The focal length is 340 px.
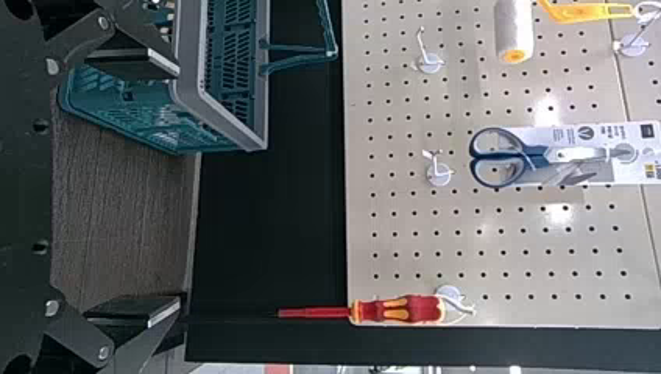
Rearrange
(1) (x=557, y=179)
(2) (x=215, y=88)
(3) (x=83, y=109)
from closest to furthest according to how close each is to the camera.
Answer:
(3) (x=83, y=109) < (1) (x=557, y=179) < (2) (x=215, y=88)

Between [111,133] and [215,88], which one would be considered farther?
[215,88]

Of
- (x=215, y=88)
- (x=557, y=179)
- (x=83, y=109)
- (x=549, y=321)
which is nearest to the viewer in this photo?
(x=83, y=109)

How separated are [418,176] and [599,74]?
0.298 meters

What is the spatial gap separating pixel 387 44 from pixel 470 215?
0.967ft

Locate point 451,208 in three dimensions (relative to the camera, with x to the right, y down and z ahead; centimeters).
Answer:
(16.1, 3.2, 47.3)

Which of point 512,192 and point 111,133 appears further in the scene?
point 512,192

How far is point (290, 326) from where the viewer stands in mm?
488

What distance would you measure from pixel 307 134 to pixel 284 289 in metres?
0.243

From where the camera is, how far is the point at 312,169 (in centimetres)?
53.7

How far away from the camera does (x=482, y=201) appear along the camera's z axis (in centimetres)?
46.9

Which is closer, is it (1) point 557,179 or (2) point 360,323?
(1) point 557,179

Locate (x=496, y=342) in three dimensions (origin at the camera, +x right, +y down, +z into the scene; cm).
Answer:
(21.1, 20.6, 44.0)

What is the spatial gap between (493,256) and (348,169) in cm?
23.3

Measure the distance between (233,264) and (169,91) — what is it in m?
0.303

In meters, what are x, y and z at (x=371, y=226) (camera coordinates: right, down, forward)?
(0.051, 0.059, 0.483)

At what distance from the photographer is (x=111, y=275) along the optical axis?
1.268 feet

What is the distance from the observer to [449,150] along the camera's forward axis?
490 millimetres

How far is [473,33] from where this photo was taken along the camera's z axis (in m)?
0.521

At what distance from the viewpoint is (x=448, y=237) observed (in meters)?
0.466

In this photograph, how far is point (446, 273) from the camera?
45.6cm

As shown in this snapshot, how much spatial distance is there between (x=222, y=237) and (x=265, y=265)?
0.282ft

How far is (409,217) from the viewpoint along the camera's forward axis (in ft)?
1.570
